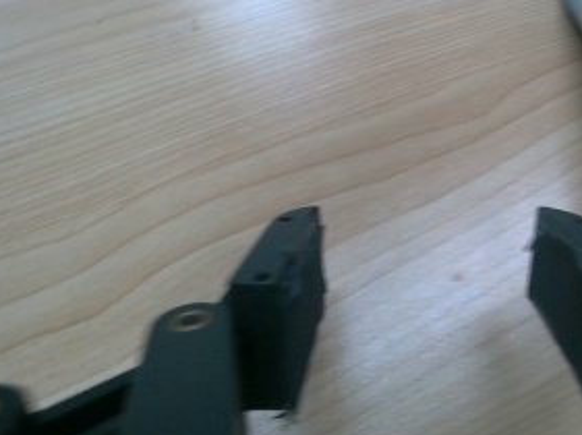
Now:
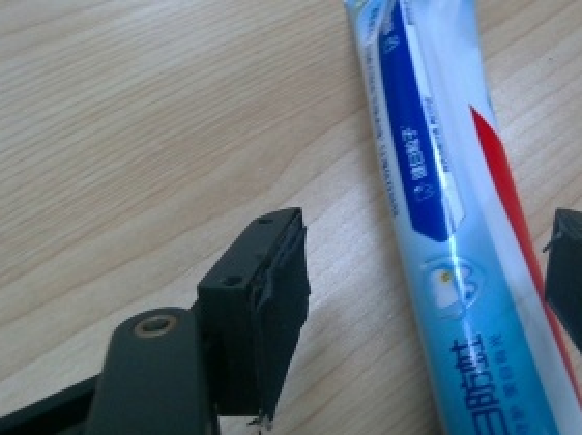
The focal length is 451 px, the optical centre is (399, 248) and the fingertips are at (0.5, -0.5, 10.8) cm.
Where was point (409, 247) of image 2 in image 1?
out of view
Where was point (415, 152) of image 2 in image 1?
out of view
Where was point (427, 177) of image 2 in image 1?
out of view
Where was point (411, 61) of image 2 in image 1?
out of view
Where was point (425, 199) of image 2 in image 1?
out of view
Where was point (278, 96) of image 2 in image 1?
[495, 43]
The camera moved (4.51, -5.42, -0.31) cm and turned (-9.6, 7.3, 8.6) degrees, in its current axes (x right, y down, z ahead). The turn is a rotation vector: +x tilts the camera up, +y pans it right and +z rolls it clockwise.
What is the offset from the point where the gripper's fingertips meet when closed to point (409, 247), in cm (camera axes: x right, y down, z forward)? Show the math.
In image 1: out of view, so can't triangulate
Estimated depth ≈ 11.6 cm
Right of the camera = (x − centre x) × depth / focal length = (409 − 399) × 11.6 / 451 = 0.3 cm
Down from the camera = (y − centre y) × depth / focal length = (247 − 248) × 11.6 / 451 = 0.0 cm
Offset = (right, down, depth) − fingertips = (0.3, 0.0, 11.6) − (0.5, -0.5, 10.8) = (-0.2, 0.5, 0.8) cm
Between the fingers? maybe
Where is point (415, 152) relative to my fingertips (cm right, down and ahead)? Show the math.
In image 1: out of view, so can't triangulate
Estimated depth ≈ 11.8 cm
Right of the camera = (x − centre x) × depth / focal length = (415 − 399) × 11.8 / 451 = 0.4 cm
Down from the camera = (y − centre y) × depth / focal length = (152 − 248) × 11.8 / 451 = -2.5 cm
Offset = (right, down, depth) − fingertips = (0.4, -2.5, 11.8) − (0.5, -0.5, 10.8) = (-0.1, -2.0, 1.0) cm
Between the fingers? no
